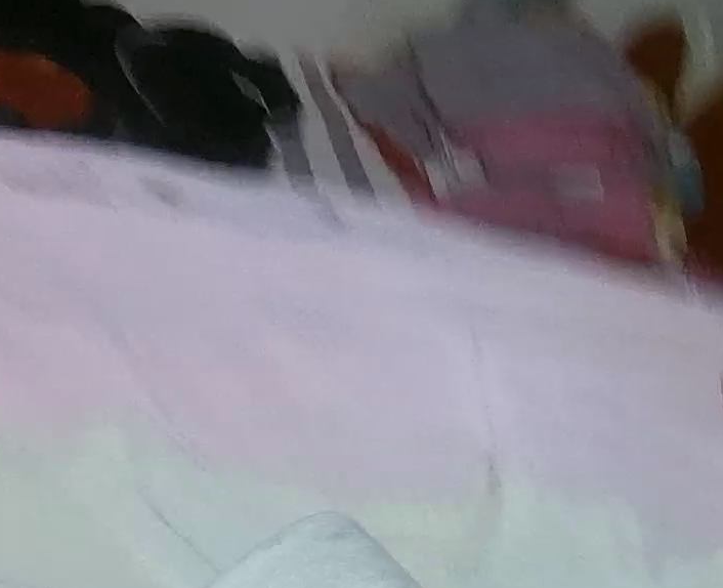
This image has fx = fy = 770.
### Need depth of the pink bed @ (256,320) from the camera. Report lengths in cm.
roughly 32.3 centimetres

